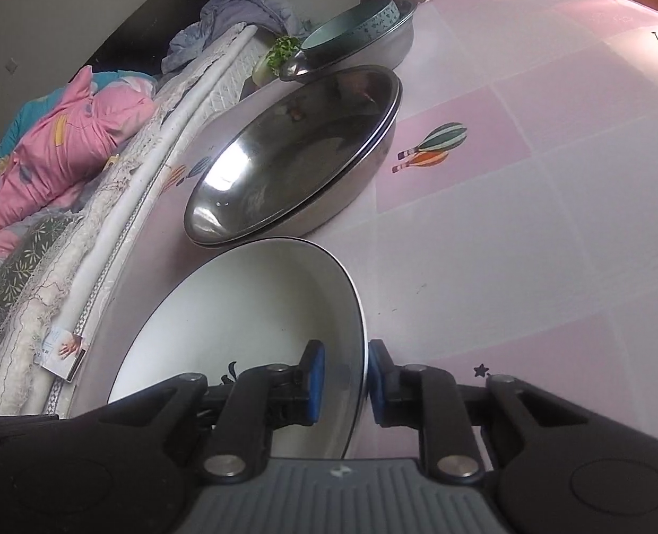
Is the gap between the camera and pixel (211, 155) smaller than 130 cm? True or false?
true
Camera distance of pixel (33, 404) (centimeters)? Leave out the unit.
36.2
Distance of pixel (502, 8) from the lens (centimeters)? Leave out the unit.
32.7
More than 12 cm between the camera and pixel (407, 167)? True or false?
true
